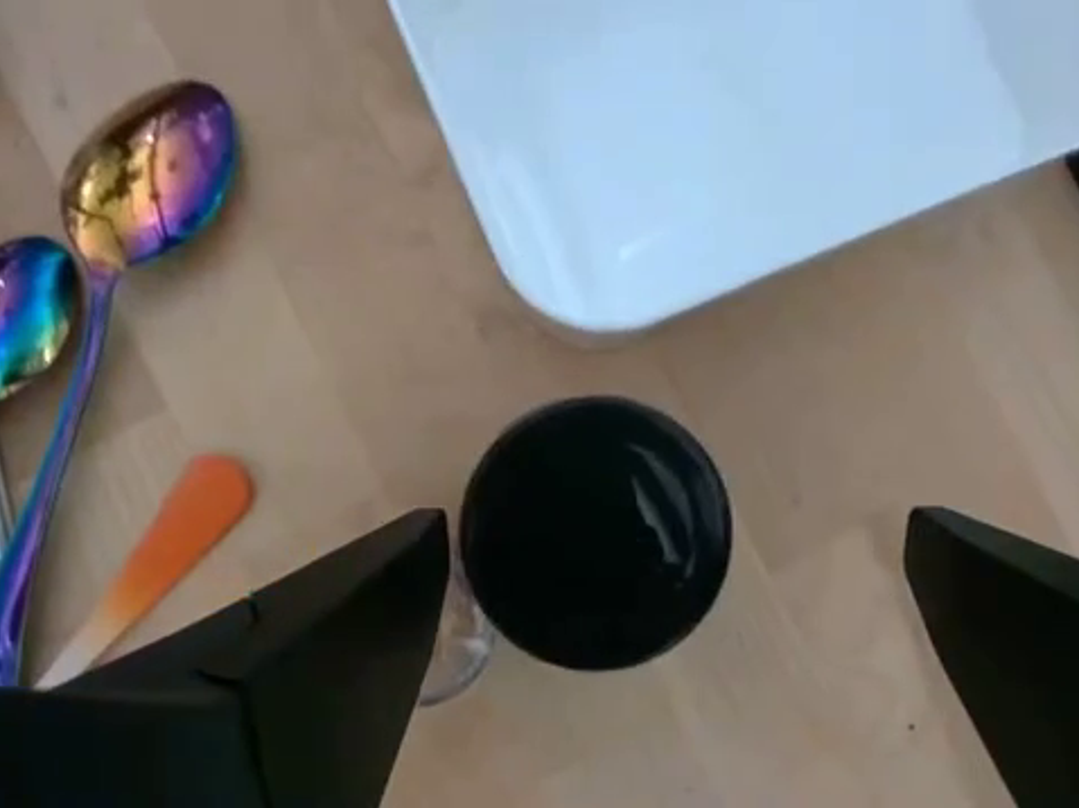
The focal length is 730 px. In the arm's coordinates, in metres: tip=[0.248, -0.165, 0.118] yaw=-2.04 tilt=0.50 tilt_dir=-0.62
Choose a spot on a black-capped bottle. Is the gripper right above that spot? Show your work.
Black-capped bottle: at (599, 536)
Where the gripper would land: (669, 532)
Offset right in the picture ≈ -0.011 m
Offset up in the picture ≈ -0.001 m
Picture right, in the arm's axes = (cos(yaw), sin(yaw)) = (cos(-2.04), sin(-2.04)) = (-0.452, -0.892)
Picture up, in the arm's axes = (-sin(yaw), cos(yaw)) = (0.892, -0.452)
Move = offset right * picture right + offset up * picture up = -0.011 * (-0.452, -0.892) + (-0.001) * (0.892, -0.452) = (0.004, 0.010) m
Goal = tip + move = (0.248, -0.165) + (0.004, 0.010) = (0.252, -0.155) m
Length of the move = sqrt(0.004^2 + 0.010^2) = 0.011 m
Lined up (within 0.02 m)? 0.011 < 0.02, so yes
